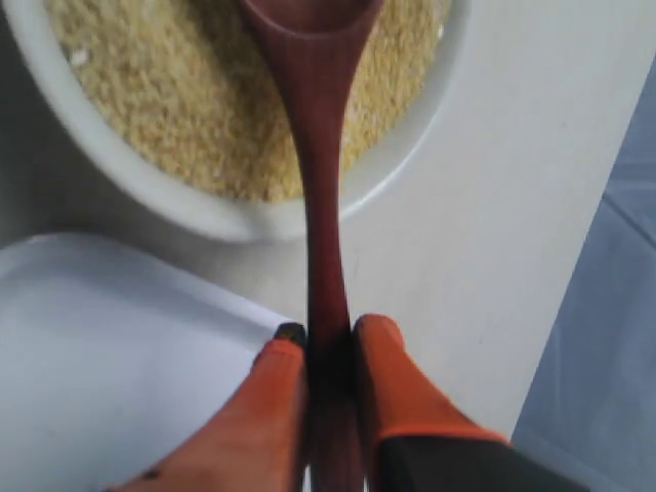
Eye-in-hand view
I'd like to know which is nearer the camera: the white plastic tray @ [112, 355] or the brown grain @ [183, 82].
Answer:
The brown grain
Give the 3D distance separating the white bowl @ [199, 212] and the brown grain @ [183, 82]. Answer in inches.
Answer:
About 1.1 inches
